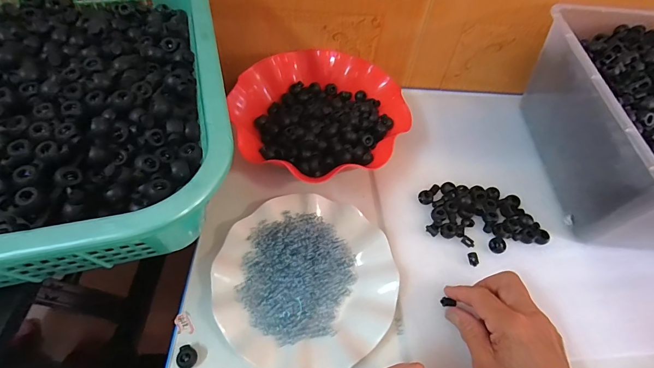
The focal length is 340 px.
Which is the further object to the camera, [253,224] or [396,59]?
[396,59]

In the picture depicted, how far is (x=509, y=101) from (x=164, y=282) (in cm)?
60.1

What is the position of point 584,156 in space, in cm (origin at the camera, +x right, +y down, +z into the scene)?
(29.2, -3.1, 39.0)

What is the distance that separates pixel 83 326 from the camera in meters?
0.403

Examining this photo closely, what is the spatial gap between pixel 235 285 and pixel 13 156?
0.206 metres

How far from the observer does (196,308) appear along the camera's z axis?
34.7 cm

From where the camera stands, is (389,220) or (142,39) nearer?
(142,39)

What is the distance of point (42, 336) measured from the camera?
0.358m

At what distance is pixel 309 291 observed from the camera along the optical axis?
346 millimetres

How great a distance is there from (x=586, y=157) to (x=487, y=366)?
0.862 feet

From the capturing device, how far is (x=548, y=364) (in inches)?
10.27

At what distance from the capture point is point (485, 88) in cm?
56.7

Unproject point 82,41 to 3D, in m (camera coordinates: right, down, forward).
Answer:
(-0.234, -0.137, 0.329)

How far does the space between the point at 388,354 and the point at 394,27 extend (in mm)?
416

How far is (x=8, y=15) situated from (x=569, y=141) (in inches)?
23.88

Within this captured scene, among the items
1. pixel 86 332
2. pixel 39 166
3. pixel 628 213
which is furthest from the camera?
pixel 86 332

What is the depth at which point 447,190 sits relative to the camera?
0.426m

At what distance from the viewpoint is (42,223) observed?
0.234 meters

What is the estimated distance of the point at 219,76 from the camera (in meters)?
0.255

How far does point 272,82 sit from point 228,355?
348mm

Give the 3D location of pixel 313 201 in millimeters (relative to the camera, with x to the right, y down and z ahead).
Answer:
(-16, 21, 403)

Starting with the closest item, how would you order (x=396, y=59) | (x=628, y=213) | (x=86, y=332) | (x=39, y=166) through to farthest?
(x=39, y=166)
(x=628, y=213)
(x=86, y=332)
(x=396, y=59)
